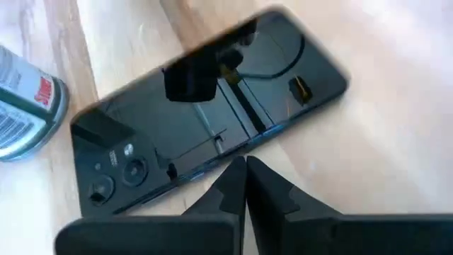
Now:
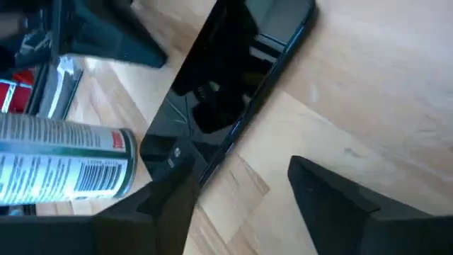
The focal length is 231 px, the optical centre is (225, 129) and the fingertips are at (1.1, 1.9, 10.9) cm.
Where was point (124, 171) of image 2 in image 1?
[33, 134]
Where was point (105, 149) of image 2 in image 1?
[21, 95]
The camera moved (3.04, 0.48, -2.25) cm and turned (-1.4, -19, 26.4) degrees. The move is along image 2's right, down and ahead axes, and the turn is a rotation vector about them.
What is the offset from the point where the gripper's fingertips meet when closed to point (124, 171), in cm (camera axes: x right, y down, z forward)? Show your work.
Same point in image 1: (33, 134)
Lens distortion: small
With the camera's turn undone = (33, 134) rotated by (1.4, 19, -26.4) degrees = (152, 183)
Disparity in x = 152 - 124 = 28 px
Pixels from centre = 152 - 225 = -73 px
Depth = (focal length · move right - pixels from centre · move ahead) / disparity = (231 · 3.04 - (-73) · (-2.25)) / 28 = (702.24 - 164.25) / 28 = 537.99 / 28 = 19.2 cm
Right of the camera = (x - centre x) · depth / focal length = (124 - 225) · 19.2 / 231 = -8.4 cm
Down from the camera = (y - centre y) · depth / focal length = (171 - 129) · 19.2 / 231 = 3.5 cm
Offset = (right, down, depth) - fingertips = (-8.4, 3.5, 19.2) - (1.1, 1.9, 10.9) = (-9.5, 1.6, 8.3) cm
Between the fingers? no
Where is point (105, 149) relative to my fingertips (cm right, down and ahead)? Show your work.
Same point in image 1: (21, 95)
Lens distortion: small
With the camera's turn undone = (21, 95) rotated by (1.4, 19, -26.4) degrees = (131, 157)
Disparity in x = 131 - 105 = 26 px
Pixels from centre = 131 - 225 = -94 px
Depth = (focal length · move right - pixels from centre · move ahead) / disparity = (231 · 3.04 - (-94) · (-2.25)) / 26 = (702.24 - 211.5) / 26 = 490.74 / 26 = 18.9 cm
Right of the camera = (x - centre x) · depth / focal length = (105 - 225) · 18.9 / 231 = -9.8 cm
Down from the camera = (y - centre y) · depth / focal length = (149 - 129) · 18.9 / 231 = 1.6 cm
Offset = (right, down, depth) - fingertips = (-9.8, 1.6, 18.9) - (1.1, 1.9, 10.9) = (-10.9, -0.3, 8.0) cm
Between the fingers? no
